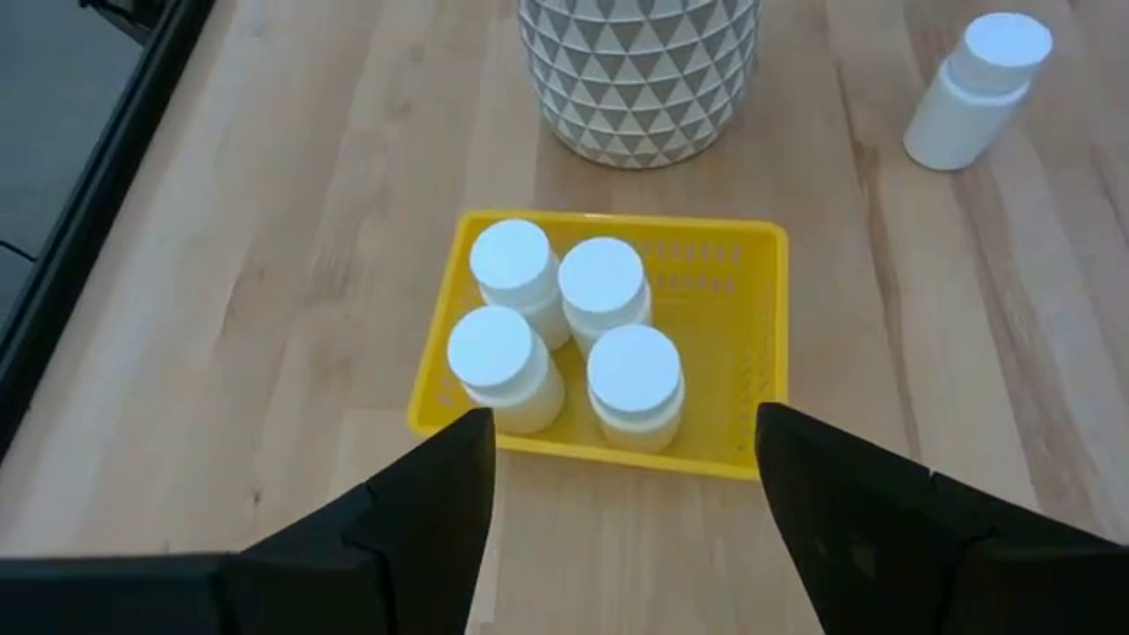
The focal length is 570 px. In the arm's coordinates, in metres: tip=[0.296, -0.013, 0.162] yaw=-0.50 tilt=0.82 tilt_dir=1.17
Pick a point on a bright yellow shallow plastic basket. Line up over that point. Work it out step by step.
Bright yellow shallow plastic basket: at (715, 261)
Spot straight below the gripper: (634, 535)
Gap right in the image ≈ 0.045 m
Gap up in the image ≈ 0.119 m
Image right, in the arm's axes = (cos(yaw), sin(yaw)) = (cos(-0.50), sin(-0.50)) = (0.878, -0.479)
Image up, in the arm's axes = (-sin(yaw), cos(yaw)) = (0.479, 0.878)
Move = gap right × image right + gap up × image up = 0.045 × (0.878, -0.479) + 0.119 × (0.479, 0.878) = (0.097, 0.083) m
New position = tip + move = (0.296, -0.013) + (0.097, 0.083) = (0.393, 0.070) m
Distance to move = √(0.097² + 0.083²) = 0.128 m
Lined up already (within 0.02 m)? 0.128 ≥ 0.02, so no
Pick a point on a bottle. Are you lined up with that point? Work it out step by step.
Bottle: at (981, 82)
Spot straight below the gripper: (634, 535)
Gap right in the image ≈ 0.174 m
Gap up in the image ≈ 0.190 m
Image right, in the arm's axes = (cos(yaw), sin(yaw)) = (cos(-0.50), sin(-0.50)) = (0.878, -0.479)
Image up, in the arm's axes = (-sin(yaw), cos(yaw)) = (0.479, 0.878)
Move = gap right × image right + gap up × image up = 0.174 × (0.878, -0.479) + 0.190 × (0.479, 0.878) = (0.244, 0.083) m
New position = tip + move = (0.296, -0.013) + (0.244, 0.083) = (0.540, 0.070) m
Distance to move = √(0.244² + 0.083²) = 0.258 m
Lined up (within 0.02 m)? 0.258 ≥ 0.02, so no
